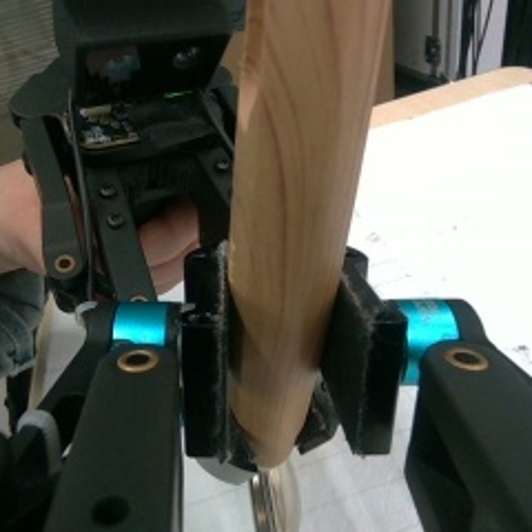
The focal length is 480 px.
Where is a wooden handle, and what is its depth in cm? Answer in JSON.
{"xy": [311, 38], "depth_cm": 6.3}
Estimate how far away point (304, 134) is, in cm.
6.9
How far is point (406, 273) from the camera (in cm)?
30.7
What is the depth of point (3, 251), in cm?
22.4
